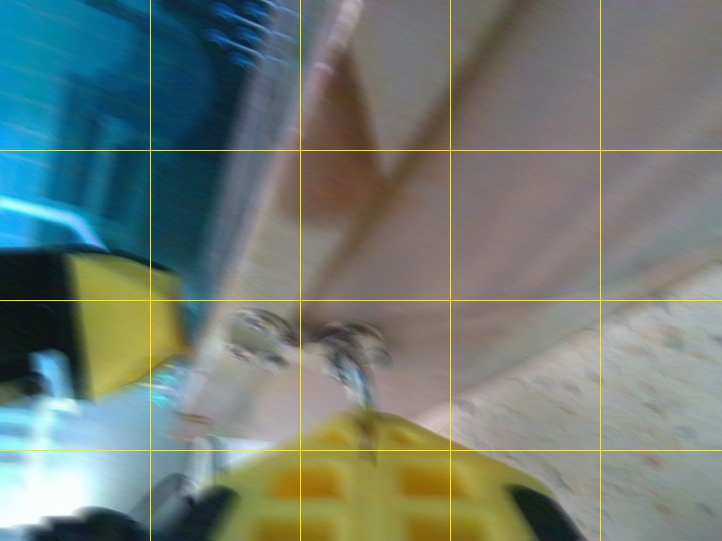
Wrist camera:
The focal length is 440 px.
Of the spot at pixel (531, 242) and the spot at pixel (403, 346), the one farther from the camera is the spot at pixel (403, 346).
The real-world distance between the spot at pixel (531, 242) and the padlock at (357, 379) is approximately 4.3 cm.
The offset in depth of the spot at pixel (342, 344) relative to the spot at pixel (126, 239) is -55.1 cm.
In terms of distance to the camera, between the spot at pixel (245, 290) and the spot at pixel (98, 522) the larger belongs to the spot at pixel (98, 522).
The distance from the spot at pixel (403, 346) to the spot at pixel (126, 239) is 65.3 cm.
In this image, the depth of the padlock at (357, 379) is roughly 9.1 cm.
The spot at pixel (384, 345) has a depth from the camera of 10.6 cm.
